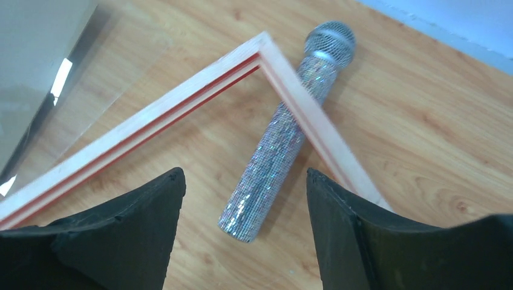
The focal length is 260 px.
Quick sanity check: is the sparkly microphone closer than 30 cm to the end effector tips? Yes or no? Yes.
